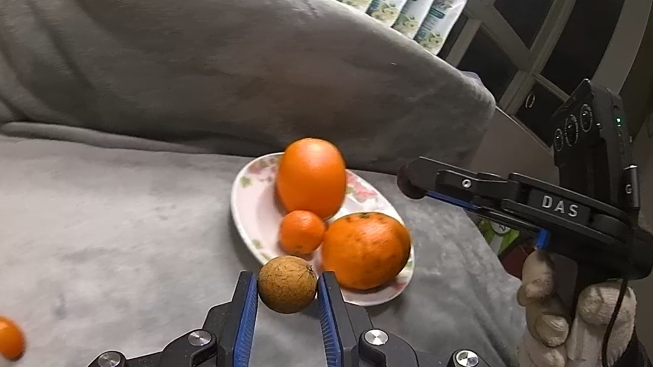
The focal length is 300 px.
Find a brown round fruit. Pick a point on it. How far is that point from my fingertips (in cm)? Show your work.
Where the fingertips would meet: pixel (287, 282), depth ≈ 13.1 cm
Brown round fruit: pixel (286, 278), depth ≈ 11.7 cm
Ahead = object depth − fingertip depth = 11.7 − 13.1 = -1.4 cm
Right of the fingertips ≈ 0.0 cm
Down from the fingertips ≈ -0.5 cm
Straight-line distance = √(ahead² + right² + down²) = √((-1.4)² + 0.0² + (-0.5)²) = 1.5 cm
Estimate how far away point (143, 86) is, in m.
0.241
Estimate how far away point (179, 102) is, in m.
0.265
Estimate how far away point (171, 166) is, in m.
0.279
